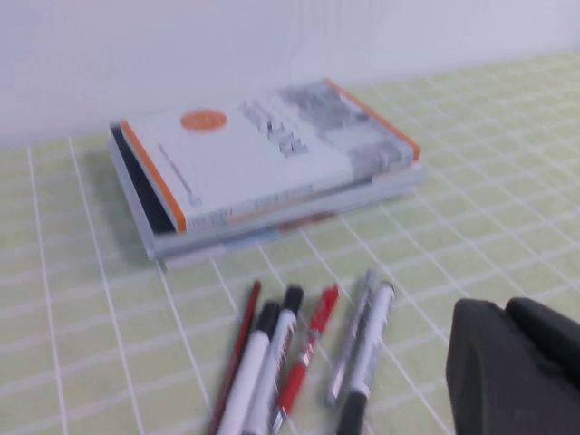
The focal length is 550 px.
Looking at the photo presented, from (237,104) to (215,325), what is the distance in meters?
0.28

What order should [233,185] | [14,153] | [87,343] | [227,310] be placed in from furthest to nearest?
[14,153] → [233,185] → [227,310] → [87,343]

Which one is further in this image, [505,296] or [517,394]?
[505,296]

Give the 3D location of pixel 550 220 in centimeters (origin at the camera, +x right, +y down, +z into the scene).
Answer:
(27.2, -0.4, 56.6)

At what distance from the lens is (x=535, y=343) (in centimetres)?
9.2

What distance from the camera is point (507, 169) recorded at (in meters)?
0.64

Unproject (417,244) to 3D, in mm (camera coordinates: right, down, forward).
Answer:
(129, 19, 534)

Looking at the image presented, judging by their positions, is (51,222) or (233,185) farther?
(51,222)

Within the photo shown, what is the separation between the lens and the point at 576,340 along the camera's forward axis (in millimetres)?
93

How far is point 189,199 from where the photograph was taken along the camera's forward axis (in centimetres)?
48.6

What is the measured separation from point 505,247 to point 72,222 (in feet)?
1.40

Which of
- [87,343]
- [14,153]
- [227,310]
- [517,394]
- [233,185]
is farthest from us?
[14,153]

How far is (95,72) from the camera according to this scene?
0.67m

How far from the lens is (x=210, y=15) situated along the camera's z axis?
0.68 meters

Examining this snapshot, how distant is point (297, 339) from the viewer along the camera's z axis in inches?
17.25

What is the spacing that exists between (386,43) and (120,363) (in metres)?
0.60

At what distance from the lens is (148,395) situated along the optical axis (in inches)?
15.64

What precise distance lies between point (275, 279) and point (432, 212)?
0.19 meters

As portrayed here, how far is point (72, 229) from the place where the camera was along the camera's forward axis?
1.796ft

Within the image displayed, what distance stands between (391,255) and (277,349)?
166 mm

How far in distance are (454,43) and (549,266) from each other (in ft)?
1.53

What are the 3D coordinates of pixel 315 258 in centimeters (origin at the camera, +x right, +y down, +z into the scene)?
(3.0, 3.2, 51.6)

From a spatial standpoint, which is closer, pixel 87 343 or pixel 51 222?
pixel 87 343
